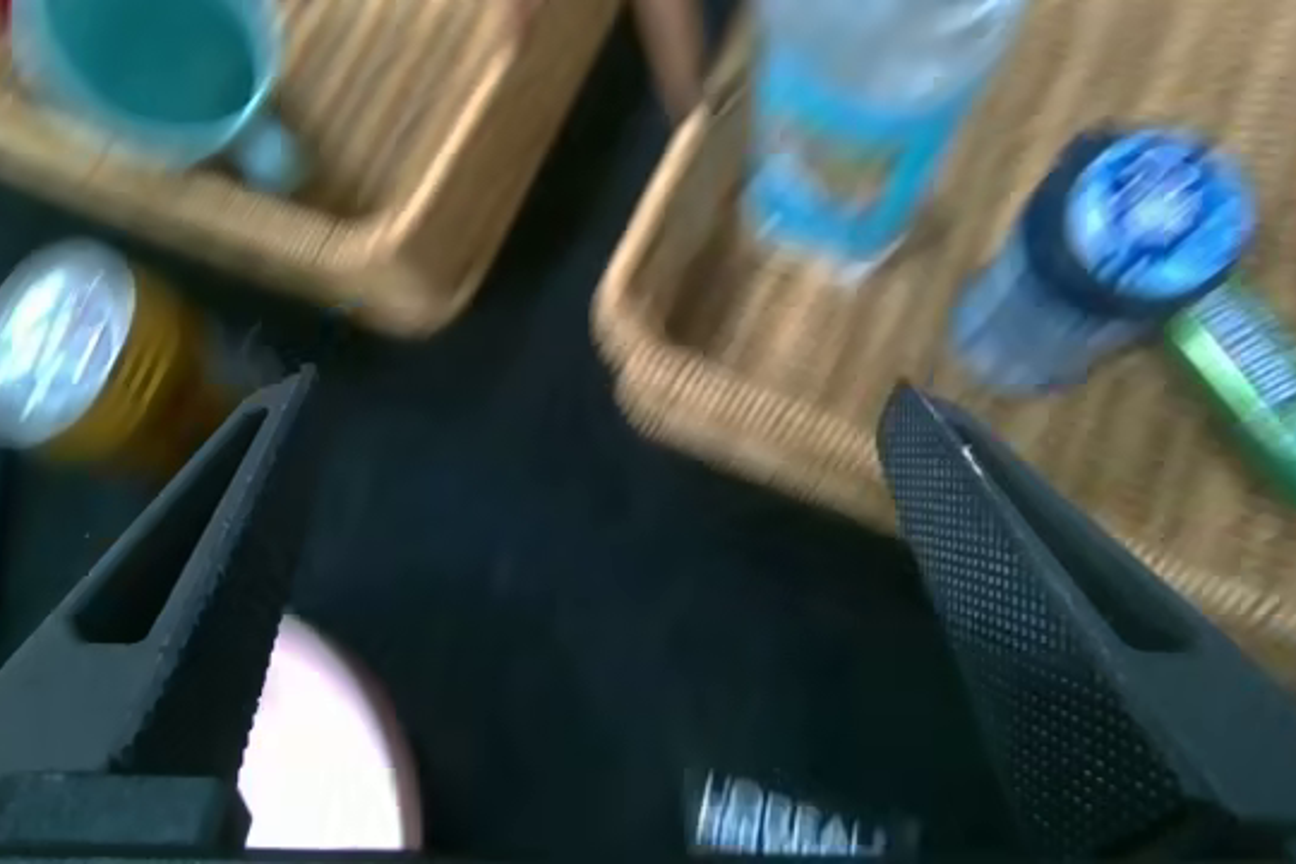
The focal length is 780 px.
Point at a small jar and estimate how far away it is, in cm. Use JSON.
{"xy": [1134, 231], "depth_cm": 19.5}
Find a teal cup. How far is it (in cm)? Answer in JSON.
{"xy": [157, 68], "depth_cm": 27.9}
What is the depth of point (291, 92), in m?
0.373
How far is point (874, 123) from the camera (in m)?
0.204
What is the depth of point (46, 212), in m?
0.394
